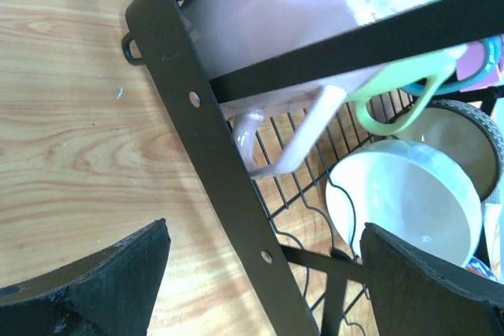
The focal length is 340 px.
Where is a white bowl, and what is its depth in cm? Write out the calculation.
Pixel: (409, 188)
Edge pixels: (326, 191), (480, 208)
Apparent size = sqrt((480 - 326)^2 + (208 - 191)^2) = 155 px
Physical size ≈ 11.4 cm
Distance = focal length * physical size / apparent size = 340 * 11.4 / 155 = 25.0 cm
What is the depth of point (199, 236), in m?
0.231
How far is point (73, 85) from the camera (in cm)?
18.0
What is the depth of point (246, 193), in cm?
17.6
